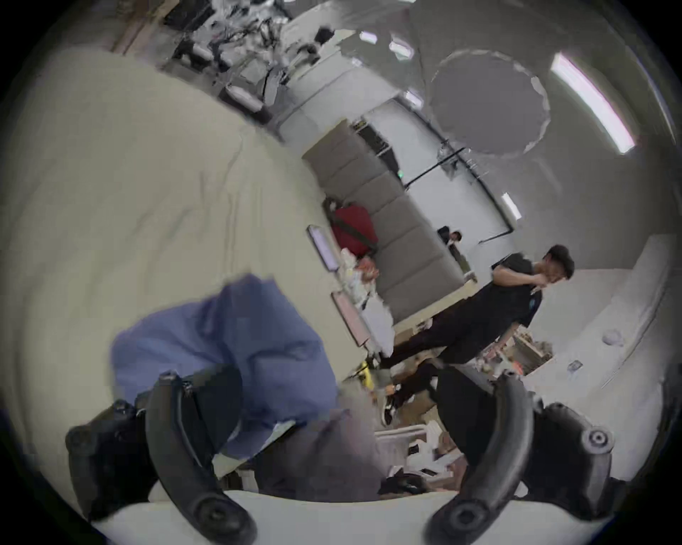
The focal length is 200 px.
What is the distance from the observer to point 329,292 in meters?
0.550

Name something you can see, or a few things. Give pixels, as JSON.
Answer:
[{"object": "shirt", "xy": [228, 339]}]

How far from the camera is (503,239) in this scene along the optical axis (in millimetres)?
5167

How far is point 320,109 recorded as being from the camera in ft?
7.624

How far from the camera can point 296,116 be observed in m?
2.490

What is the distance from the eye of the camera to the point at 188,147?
12.55 inches

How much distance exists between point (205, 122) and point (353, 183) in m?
0.722

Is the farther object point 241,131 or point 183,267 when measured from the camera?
point 241,131

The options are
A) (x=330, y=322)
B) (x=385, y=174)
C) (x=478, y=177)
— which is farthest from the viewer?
(x=478, y=177)

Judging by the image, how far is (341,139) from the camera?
1.002 metres

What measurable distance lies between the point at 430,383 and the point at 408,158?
728.7 cm

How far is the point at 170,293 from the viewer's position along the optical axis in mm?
192

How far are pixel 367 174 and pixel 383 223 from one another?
277 mm

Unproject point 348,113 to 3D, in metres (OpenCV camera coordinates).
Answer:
(0.098, -2.164, 2.170)

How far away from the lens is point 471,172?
4929mm

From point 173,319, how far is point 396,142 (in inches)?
305.00

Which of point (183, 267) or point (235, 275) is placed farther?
point (235, 275)

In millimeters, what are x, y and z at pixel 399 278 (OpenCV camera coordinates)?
(249, 24, 840)
